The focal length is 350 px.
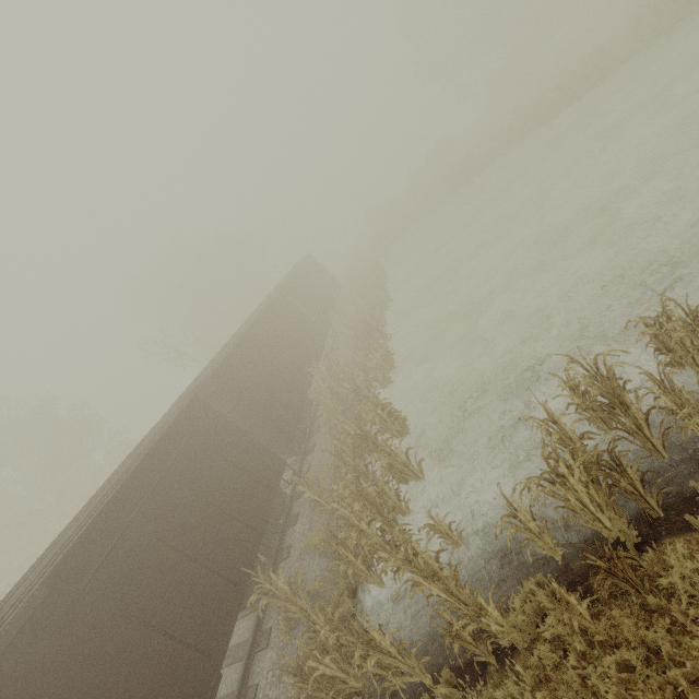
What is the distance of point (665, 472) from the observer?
17.2 feet

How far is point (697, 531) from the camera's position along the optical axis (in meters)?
4.51

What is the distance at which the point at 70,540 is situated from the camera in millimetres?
6531

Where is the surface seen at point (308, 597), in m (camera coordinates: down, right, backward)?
(5.90, -0.97, -8.30)

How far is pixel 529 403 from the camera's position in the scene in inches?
332

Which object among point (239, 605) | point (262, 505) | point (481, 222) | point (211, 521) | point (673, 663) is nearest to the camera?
point (673, 663)

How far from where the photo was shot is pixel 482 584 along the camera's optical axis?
6156 millimetres

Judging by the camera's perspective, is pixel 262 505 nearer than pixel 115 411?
Yes

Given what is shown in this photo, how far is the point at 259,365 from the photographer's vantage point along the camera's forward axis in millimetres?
13789

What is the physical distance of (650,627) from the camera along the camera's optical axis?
3.95m

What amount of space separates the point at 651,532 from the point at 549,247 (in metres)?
10.8

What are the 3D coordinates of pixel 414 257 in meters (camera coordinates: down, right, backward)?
(-6.87, 4.84, -26.02)

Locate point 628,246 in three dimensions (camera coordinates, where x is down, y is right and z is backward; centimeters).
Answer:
(-290, 783, -981)

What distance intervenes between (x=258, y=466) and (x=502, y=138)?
2714cm

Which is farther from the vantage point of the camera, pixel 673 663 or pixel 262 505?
pixel 262 505

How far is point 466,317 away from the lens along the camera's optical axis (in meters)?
14.1

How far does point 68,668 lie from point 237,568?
332 cm

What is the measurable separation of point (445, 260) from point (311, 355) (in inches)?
389

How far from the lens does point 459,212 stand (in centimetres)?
2495

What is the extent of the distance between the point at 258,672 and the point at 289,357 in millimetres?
10554

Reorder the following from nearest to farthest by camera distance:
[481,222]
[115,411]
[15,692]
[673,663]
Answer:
[673,663]
[15,692]
[481,222]
[115,411]

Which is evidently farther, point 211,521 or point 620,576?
point 211,521
